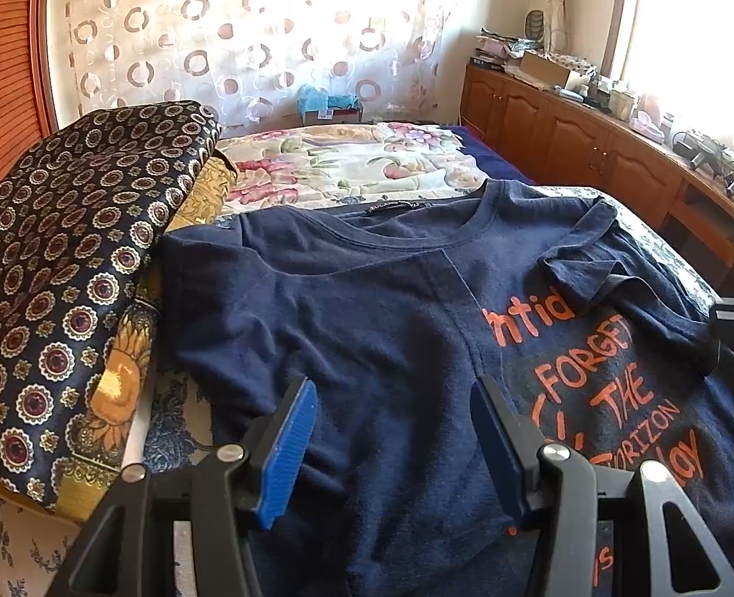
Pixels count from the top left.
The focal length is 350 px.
foreground pick, the patterned curtain near (239, 14) vs the navy T-shirt near (375, 315) ... The navy T-shirt
farther from lens, the spot at pixel (258, 221) or the wooden cabinets near (586, 139) ... The wooden cabinets near (586, 139)
the spot at pixel (445, 246) vs the spot at pixel (251, 401) nearer ... The spot at pixel (251, 401)
the spot at pixel (441, 362) range from camera ... 18.0 cm
depth order the spot at pixel (126, 99) vs the spot at pixel (653, 421) - farther ... The spot at pixel (126, 99)
distance between the patterned curtain near (239, 14) and the navy T-shirt near (375, 315) ... 189.8 cm
range to the spot at pixel (395, 77) ... 172.9 cm
